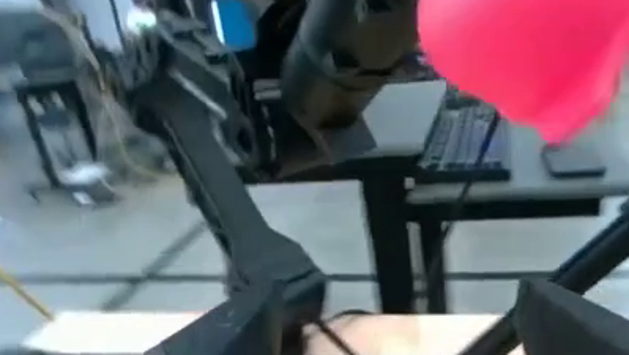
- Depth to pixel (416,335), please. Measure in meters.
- Depth: 0.565 meters.
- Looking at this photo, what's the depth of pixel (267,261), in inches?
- Roughly 17.6 inches.
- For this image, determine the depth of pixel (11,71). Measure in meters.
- Looks like 3.941 meters.
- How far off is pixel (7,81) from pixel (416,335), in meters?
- 4.191 meters
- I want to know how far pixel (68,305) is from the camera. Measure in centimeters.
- 260.8 centimeters from the camera.
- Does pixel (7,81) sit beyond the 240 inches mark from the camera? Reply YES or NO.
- NO
